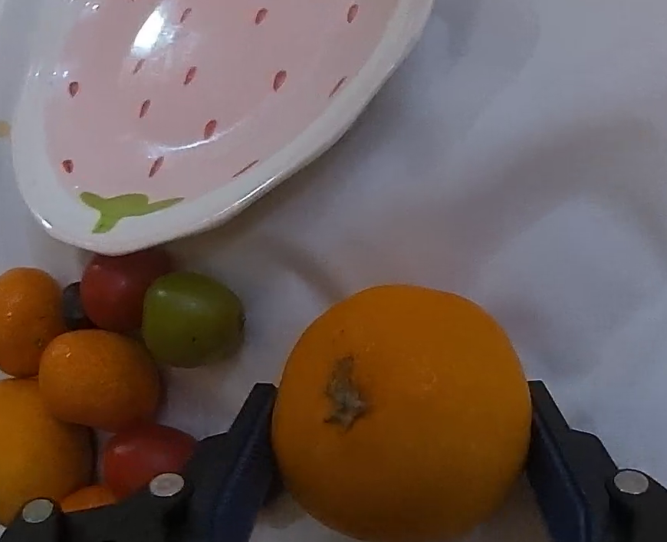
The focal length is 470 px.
Of the surface at (464, 441) and the surface at (339, 38), the more distant from the viewpoint is the surface at (339, 38).
Seen from the camera, of the surface at (386, 346) and the surface at (124, 489) the further one is the surface at (124, 489).
How much farther the surface at (541, 323) is than the lone orange located at (401, 422) from the camera: 29 millimetres.
